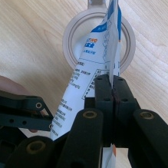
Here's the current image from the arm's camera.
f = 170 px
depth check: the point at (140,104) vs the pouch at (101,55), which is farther point at (140,104)
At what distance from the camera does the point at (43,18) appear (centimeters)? 27.2
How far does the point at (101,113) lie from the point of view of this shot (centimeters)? 7.4
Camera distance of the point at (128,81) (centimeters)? 27.0
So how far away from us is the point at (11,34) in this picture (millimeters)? 274
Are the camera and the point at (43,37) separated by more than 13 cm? yes
